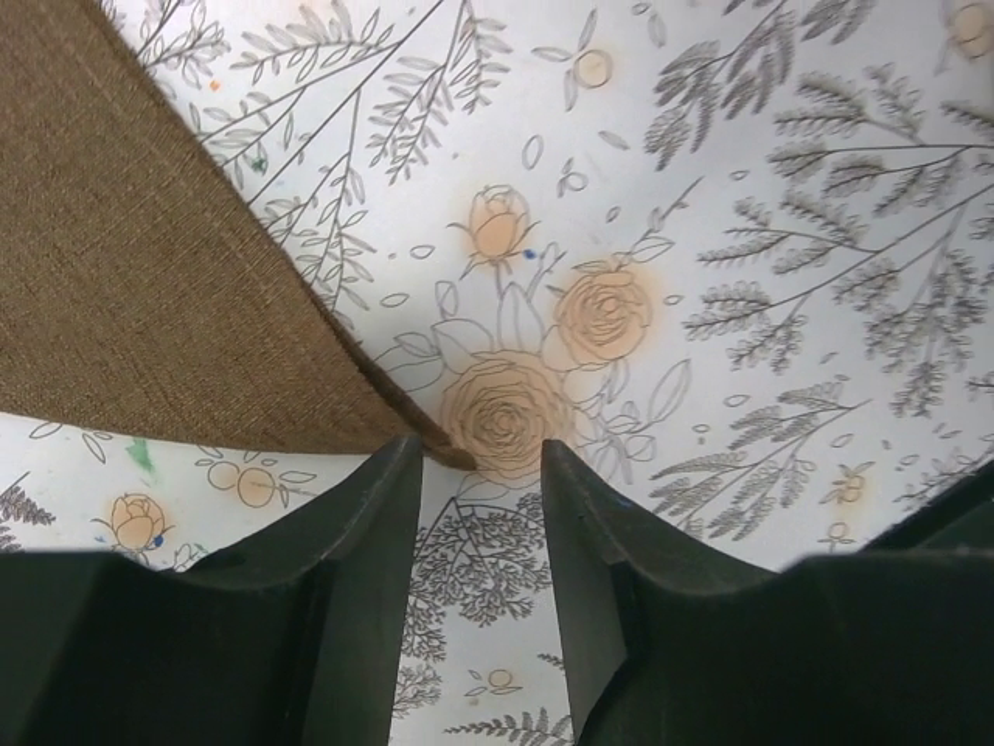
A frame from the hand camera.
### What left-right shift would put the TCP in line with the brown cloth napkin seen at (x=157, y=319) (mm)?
89 mm to the left.

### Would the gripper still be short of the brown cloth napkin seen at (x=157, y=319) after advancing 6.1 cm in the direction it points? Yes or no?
No.

